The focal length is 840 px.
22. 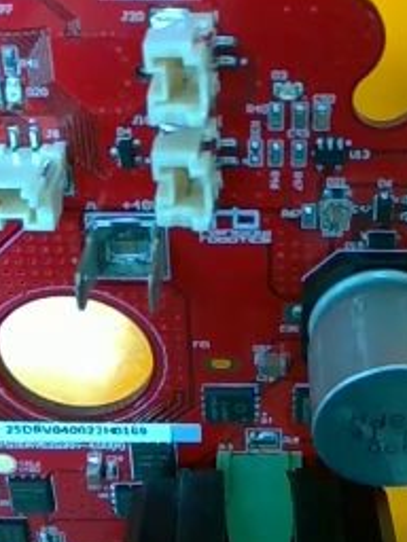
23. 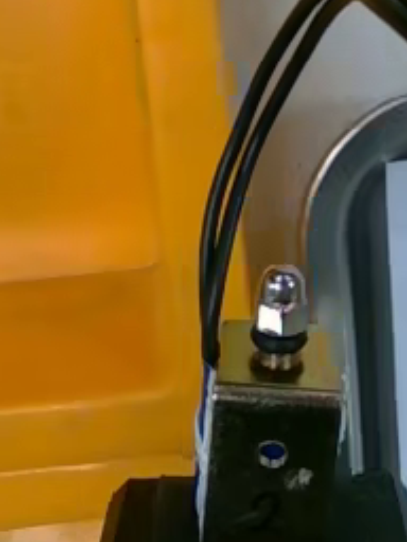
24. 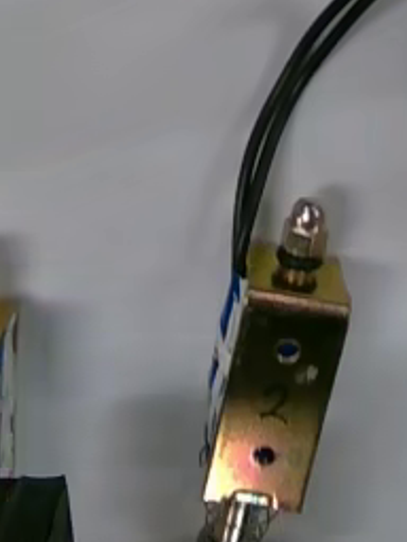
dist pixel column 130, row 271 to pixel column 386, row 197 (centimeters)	3.6
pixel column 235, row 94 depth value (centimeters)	10.6
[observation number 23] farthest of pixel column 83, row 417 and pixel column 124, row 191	pixel column 124, row 191
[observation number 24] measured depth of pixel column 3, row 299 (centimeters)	11.6
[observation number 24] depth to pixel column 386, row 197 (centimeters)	11.2
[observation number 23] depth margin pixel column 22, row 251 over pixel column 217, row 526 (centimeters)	15.2
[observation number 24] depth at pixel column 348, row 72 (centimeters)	10.5
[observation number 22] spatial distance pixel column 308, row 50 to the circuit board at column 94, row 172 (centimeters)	2.7
